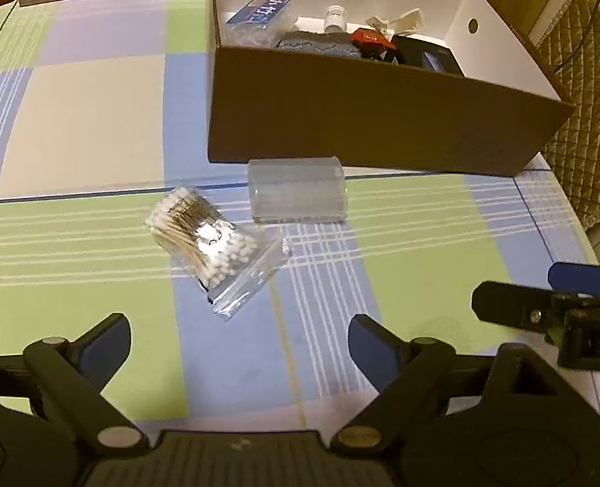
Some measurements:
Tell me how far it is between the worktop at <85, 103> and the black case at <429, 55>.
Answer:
36.5 cm
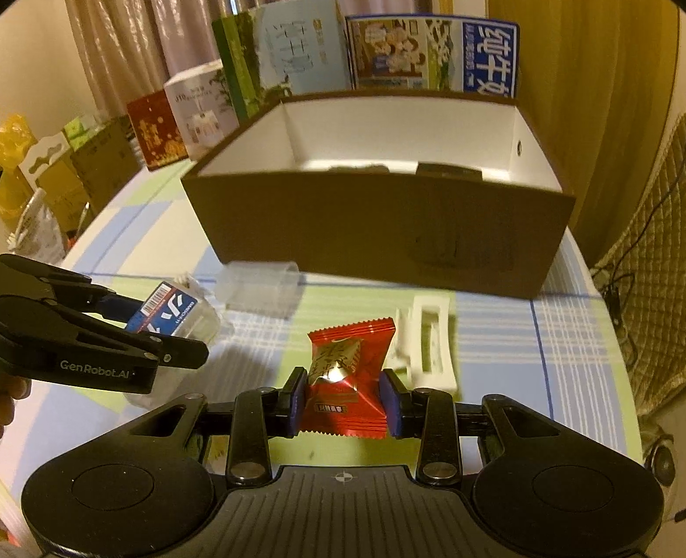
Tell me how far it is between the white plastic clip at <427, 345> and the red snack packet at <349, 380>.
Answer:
12.4 cm
